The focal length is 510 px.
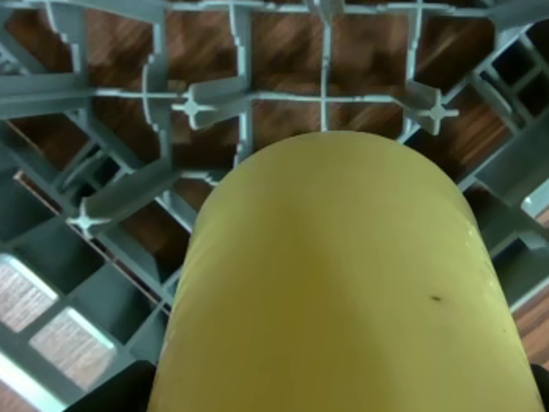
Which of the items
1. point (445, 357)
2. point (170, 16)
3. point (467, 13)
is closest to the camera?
point (445, 357)

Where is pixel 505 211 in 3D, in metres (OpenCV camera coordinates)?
(0.087, 0.002, 0.183)

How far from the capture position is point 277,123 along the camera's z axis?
0.243 m

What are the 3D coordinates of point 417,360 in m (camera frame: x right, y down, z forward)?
(0.018, 0.020, 0.064)

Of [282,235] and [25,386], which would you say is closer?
[282,235]

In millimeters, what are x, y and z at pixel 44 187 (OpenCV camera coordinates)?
(-107, -9, 253)

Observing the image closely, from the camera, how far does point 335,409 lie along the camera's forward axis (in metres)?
0.060

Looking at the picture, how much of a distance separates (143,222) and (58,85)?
8.0 centimetres

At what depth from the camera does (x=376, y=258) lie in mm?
74

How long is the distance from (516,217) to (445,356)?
0.127 meters

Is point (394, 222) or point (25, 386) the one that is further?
point (25, 386)

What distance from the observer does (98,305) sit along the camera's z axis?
0.761ft

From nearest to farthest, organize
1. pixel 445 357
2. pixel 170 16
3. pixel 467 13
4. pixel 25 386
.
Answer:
pixel 445 357, pixel 25 386, pixel 467 13, pixel 170 16

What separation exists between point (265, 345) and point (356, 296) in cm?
1.4

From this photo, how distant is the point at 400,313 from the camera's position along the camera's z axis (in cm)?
6.8

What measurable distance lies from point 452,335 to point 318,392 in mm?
20

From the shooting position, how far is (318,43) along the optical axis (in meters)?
0.233

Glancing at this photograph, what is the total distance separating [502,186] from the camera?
19.6cm

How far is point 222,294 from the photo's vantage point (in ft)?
0.254

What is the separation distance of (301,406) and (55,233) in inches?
8.25

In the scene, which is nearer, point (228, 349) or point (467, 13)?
point (228, 349)

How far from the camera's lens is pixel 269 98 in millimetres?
230

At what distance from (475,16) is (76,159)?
19.3 cm
